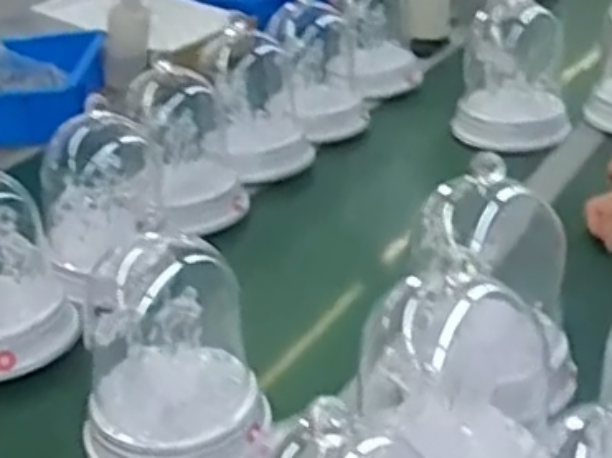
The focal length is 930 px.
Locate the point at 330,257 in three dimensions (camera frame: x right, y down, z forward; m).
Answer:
(0.034, 0.040, 1.316)

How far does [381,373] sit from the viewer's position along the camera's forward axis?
0.65 m

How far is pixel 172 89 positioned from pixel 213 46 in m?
0.14

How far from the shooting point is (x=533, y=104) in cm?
130.8

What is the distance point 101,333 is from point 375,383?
22.5cm

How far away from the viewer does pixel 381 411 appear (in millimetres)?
653

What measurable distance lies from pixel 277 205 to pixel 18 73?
0.61 meters

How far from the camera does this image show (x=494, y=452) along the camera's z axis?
677mm

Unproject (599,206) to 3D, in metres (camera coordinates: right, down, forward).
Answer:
(0.317, -0.025, 1.044)

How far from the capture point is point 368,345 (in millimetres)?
648

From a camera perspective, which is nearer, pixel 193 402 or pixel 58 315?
pixel 193 402

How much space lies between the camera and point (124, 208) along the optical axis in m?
0.97

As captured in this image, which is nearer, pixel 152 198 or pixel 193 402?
pixel 193 402

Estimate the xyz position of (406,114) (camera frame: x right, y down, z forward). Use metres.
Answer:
(0.153, -0.175, 1.440)

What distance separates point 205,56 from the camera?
121.7cm

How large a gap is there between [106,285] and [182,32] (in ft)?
3.12

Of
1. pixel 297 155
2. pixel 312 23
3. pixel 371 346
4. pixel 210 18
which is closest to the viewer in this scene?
pixel 371 346

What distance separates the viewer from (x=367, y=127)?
4.545 ft

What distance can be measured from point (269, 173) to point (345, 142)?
20.7cm

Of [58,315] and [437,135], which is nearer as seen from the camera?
[58,315]

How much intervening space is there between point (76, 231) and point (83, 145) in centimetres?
9.3

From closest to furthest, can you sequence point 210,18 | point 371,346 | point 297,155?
point 371,346 < point 297,155 < point 210,18

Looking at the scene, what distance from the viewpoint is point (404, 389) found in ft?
2.11
